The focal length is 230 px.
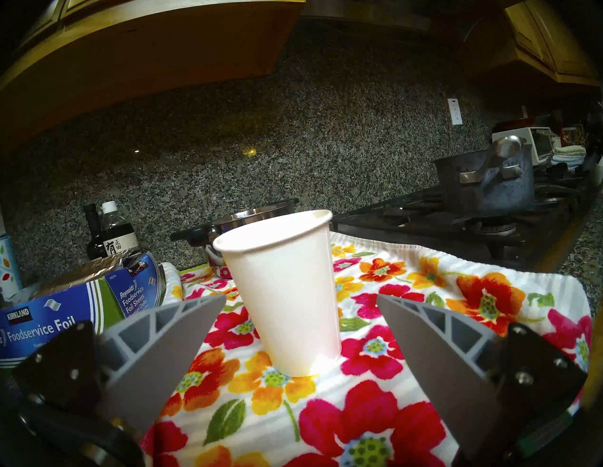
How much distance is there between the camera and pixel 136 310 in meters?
0.25

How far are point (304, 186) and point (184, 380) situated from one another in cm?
57.2

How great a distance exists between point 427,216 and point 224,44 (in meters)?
0.55

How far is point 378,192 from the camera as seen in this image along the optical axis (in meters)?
0.77

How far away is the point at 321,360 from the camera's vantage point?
15.8 cm

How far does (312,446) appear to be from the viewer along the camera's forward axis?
10.6 centimetres

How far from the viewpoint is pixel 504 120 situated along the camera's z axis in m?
1.01

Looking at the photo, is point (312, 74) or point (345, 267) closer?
point (345, 267)

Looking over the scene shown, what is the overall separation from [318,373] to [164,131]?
0.63 meters

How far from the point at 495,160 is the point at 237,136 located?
559mm

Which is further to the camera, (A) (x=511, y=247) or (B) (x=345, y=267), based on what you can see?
(B) (x=345, y=267)

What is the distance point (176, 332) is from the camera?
0.258ft

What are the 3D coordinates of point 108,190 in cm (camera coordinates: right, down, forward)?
(-47.3, -10.7, 50.1)

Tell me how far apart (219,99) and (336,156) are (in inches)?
14.44

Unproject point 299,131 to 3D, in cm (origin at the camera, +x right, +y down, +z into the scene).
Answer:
(-0.5, -29.1, 65.1)

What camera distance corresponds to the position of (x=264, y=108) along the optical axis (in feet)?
2.00

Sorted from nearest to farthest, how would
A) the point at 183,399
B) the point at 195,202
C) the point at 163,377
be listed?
the point at 163,377 < the point at 183,399 < the point at 195,202

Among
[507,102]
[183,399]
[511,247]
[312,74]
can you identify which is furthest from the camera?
[507,102]

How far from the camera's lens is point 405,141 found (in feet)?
2.58

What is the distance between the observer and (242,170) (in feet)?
2.00

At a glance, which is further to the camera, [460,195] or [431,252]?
[460,195]

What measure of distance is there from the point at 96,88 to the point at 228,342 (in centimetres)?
59.4

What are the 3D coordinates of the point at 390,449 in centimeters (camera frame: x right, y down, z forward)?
(4.4, 10.7, 9.4)
